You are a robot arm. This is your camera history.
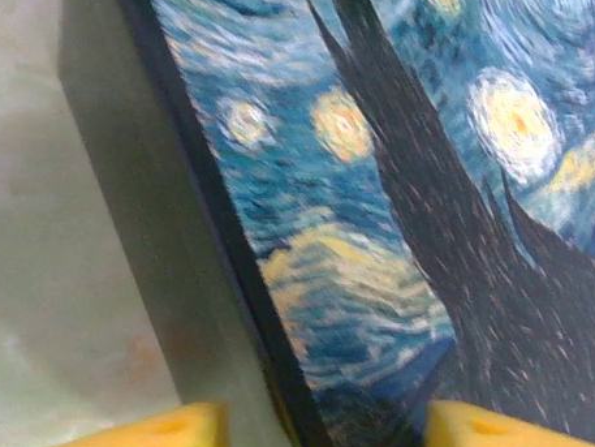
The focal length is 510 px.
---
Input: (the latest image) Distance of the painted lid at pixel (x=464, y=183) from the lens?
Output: 114 millimeters or so.
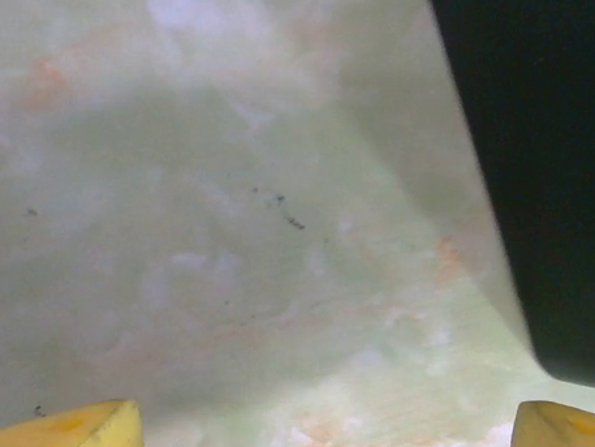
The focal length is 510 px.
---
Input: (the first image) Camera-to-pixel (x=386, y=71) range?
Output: The camera is 113 millimeters from pixel (x=386, y=71).
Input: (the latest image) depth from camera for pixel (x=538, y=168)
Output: Roughly 139 millimeters from the viewpoint.
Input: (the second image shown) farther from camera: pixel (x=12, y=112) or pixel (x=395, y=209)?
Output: Pixel (x=395, y=209) is the farther one.
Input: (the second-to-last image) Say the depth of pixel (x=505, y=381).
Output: Maybe 104 millimeters.
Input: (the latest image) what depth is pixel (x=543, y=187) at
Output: I'd say 139 millimeters.
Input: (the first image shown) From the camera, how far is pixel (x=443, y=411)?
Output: The depth is 82 millimeters.
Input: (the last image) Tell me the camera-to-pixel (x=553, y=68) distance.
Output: The depth is 126 millimeters.
